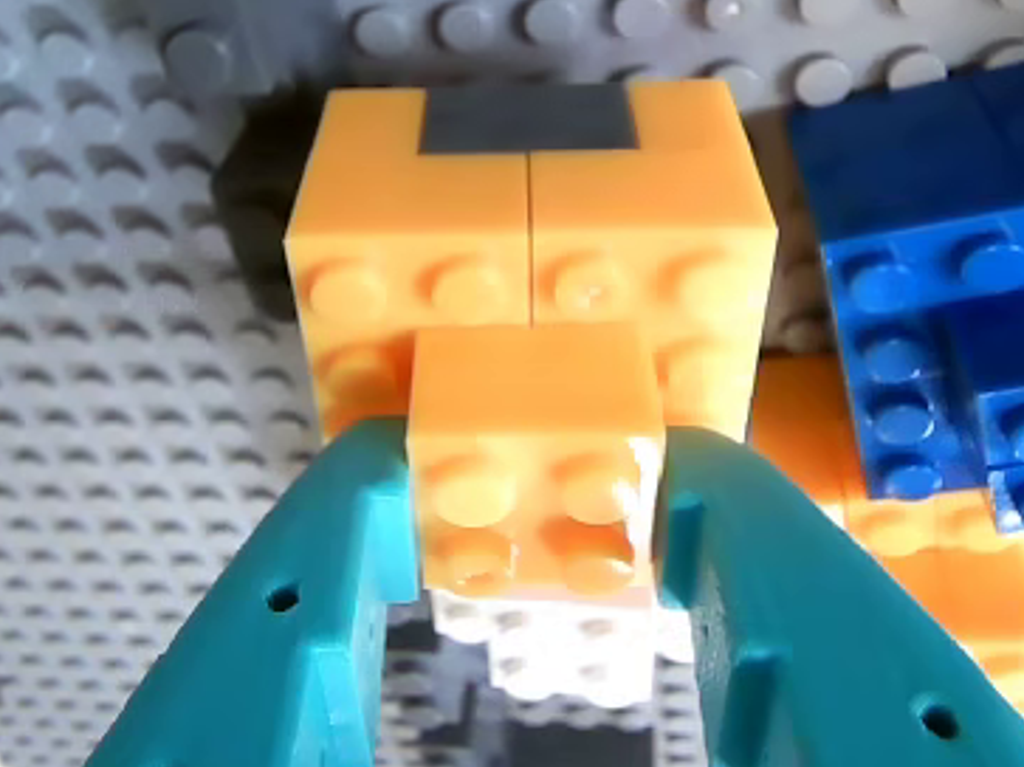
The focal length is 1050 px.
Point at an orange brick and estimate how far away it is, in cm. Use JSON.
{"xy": [537, 432], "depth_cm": 6.9}
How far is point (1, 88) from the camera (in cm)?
10.6
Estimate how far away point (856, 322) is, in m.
0.08
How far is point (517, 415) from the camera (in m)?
0.07
